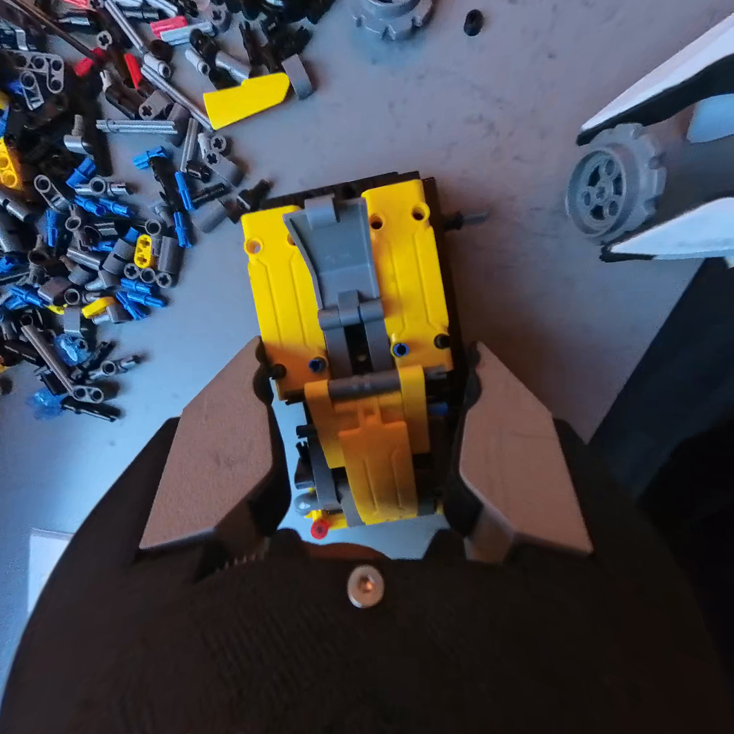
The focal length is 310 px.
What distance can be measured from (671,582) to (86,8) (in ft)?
0.915

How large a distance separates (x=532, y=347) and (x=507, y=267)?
4.0 cm

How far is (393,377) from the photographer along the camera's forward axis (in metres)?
0.107

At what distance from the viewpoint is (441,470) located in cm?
12.2

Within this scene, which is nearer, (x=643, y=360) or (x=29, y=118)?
(x=29, y=118)

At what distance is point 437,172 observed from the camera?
0.477ft

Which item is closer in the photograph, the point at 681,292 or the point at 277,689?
the point at 277,689

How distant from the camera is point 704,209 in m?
0.097

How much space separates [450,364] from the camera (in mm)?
120

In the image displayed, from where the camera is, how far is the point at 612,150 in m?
0.104

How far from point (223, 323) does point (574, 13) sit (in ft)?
0.690

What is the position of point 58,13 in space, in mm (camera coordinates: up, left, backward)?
(156, 136, -140)

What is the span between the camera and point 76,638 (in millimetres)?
47

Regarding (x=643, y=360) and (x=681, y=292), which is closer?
(x=681, y=292)

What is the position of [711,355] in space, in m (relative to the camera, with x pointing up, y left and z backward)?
(0.009, -0.258, -0.233)

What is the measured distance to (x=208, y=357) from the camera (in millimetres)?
157

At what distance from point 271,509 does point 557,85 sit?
7.99 inches

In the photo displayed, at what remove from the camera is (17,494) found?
165mm

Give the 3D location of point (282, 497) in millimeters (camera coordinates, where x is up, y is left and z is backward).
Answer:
(-32, 21, -76)

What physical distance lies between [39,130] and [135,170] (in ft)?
0.135

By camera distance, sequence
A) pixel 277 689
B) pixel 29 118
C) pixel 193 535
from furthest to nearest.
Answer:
pixel 29 118, pixel 193 535, pixel 277 689

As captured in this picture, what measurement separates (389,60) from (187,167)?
103 millimetres

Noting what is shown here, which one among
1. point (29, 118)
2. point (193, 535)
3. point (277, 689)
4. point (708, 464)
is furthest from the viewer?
point (708, 464)
